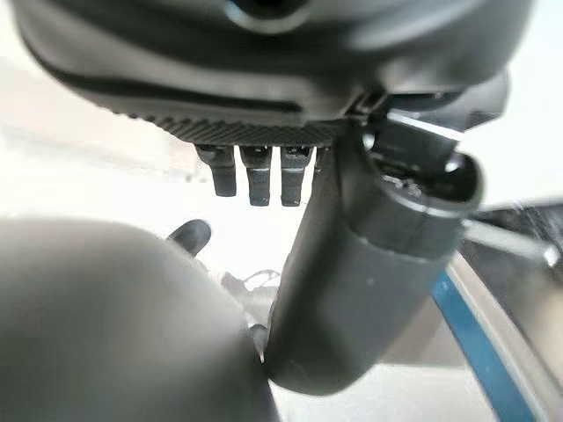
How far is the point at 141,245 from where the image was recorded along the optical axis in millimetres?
161

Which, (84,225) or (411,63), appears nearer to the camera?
(411,63)

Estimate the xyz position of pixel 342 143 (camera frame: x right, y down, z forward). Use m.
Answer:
(0.011, -0.018, 0.060)

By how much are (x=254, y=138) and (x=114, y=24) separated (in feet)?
0.134

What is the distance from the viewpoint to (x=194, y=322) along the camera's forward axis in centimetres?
13.3

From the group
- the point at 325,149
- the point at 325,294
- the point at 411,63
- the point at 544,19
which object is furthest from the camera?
the point at 544,19

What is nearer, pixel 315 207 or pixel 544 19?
pixel 315 207

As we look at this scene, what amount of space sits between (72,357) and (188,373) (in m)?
0.039

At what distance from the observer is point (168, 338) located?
4.56 inches

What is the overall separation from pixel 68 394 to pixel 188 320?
5.5 cm

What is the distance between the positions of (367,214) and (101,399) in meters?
0.096

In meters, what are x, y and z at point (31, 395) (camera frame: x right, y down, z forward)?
(-0.074, 0.048, 0.075)

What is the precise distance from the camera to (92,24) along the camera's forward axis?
0.130 ft

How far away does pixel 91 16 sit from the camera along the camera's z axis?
39 millimetres

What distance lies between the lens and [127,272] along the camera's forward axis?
13.6 cm

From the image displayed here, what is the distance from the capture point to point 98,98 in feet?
0.170

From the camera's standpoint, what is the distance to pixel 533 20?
13.9cm

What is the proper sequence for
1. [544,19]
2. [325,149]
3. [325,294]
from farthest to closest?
1. [544,19]
2. [325,149]
3. [325,294]

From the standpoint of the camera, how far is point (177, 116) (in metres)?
0.059

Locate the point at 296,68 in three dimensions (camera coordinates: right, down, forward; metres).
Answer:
(0.001, -0.026, 0.044)

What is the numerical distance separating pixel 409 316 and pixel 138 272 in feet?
0.423

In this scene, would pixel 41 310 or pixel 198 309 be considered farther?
pixel 198 309

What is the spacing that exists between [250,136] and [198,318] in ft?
0.330
